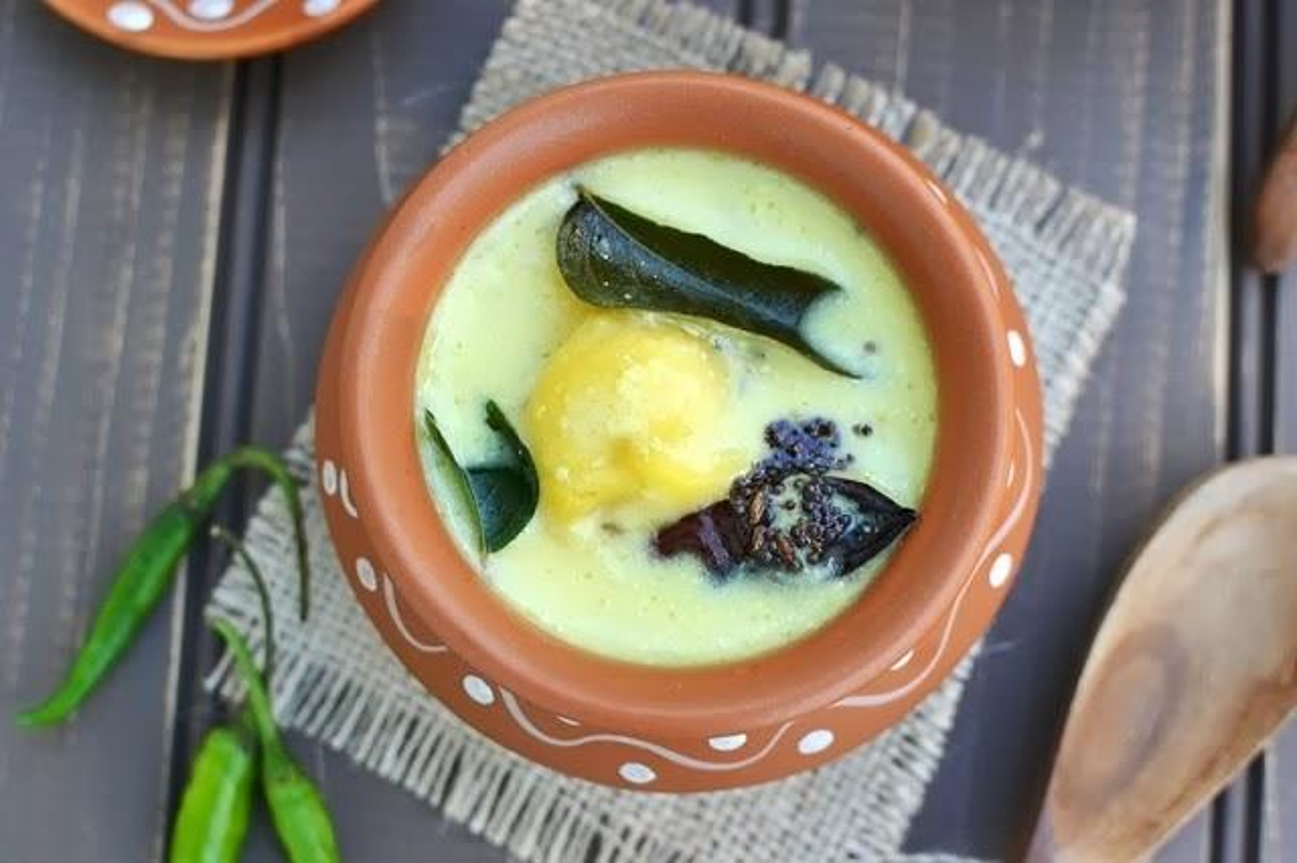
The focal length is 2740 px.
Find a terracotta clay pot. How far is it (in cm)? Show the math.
Pixel: (736, 693)
Edge pixels: (323, 468), (1040, 450)
Span in the image = √((1040 − 323)² + (468 − 450)²) = 717 px
Real span ≈ 12.9 cm
Depth = focal length × real span / span in the image = 2740 × 12.9 / 717 = 49.3 cm
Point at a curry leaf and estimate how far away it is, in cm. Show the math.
Pixel: (683, 276)
Edge pixels: (560, 233), (856, 375)
Span in the image = √((856 − 560)² + (375 − 233)²) = 328 px
Real span ≈ 5.9 cm
Depth = focal length × real span / span in the image = 2740 × 5.9 / 328 = 49.3 cm
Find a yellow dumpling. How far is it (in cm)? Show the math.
Pixel: (631, 420)
Edge pixels: (538, 468), (726, 367)
Span in the image = √((726 − 538)² + (468 − 367)²) = 213 px
Real span ≈ 3.8 cm
Depth = focal length × real span / span in the image = 2740 × 3.8 / 213 = 48.9 cm
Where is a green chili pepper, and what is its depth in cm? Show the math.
Pixel: (159, 578)
Edge pixels: (23, 726), (274, 454)
Span in the image = √((274 − 23)² + (726 − 454)²) = 370 px
Real span ≈ 7.6 cm
Depth = focal length × real span / span in the image = 2740 × 7.6 / 370 = 56.3 cm
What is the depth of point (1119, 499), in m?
0.568
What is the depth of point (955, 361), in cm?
49.1
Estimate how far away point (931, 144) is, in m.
0.575
